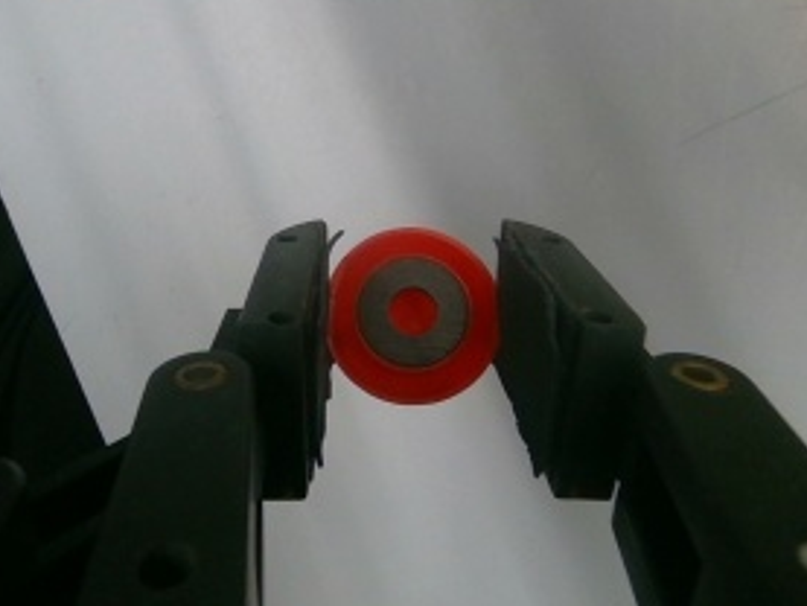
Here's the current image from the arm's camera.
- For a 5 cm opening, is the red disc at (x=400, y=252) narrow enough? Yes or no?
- yes
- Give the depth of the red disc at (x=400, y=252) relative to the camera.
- About 87 mm.
